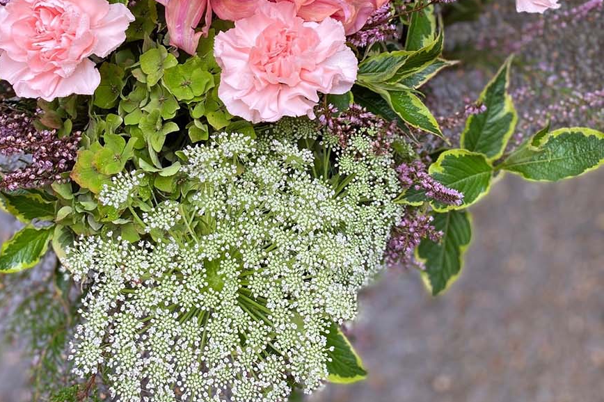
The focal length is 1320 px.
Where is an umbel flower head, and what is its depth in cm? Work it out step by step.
Pixel: (234, 284)
Opposite edges: (108, 383), (387, 158)
Apparent size = √((387 − 108)² + (383 − 158)²) = 358 px
Physical size ≈ 17.1 cm
Distance = focal length × physical size ÷ apparent size = 1320 × 17.1 ÷ 358 = 63.1 cm
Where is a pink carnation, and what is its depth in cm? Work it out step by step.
Pixel: (282, 64)
Opposite edges: (221, 74), (351, 51)
Apparent size = √((351 − 221)² + (74 − 51)²) = 132 px
Physical size ≈ 6.0 cm
Distance = focal length × physical size ÷ apparent size = 1320 × 6.0 ÷ 132 = 60.0 cm
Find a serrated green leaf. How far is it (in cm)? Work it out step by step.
Pixel: (492, 117)
Opposite edges: (482, 153), (511, 57)
Apparent size = √((511 − 482)² + (153 − 57)²) = 100 px
Physical size ≈ 5.3 cm
Distance = focal length × physical size ÷ apparent size = 1320 × 5.3 ÷ 100 = 70.0 cm
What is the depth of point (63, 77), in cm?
60.4
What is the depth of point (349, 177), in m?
0.647
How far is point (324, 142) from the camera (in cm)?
64.6
